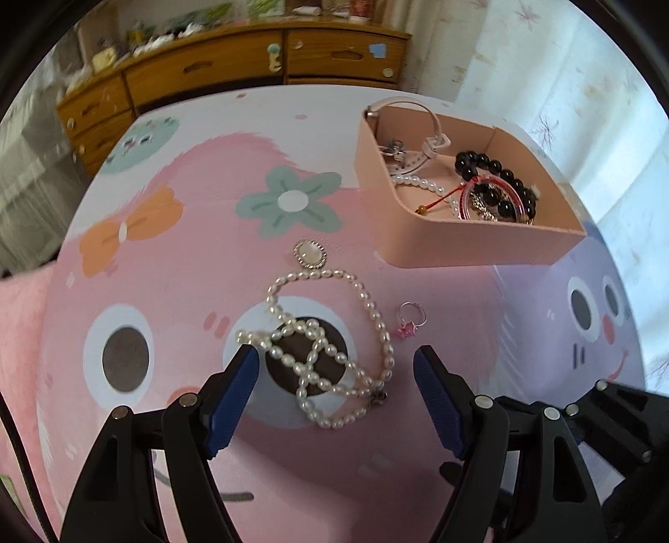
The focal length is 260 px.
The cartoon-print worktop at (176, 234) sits 15.0 cm from the camera.
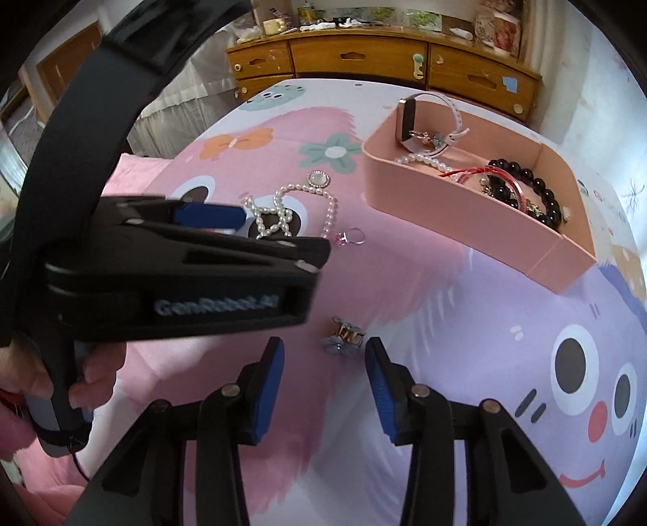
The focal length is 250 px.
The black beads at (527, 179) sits 16.6 cm from the camera.
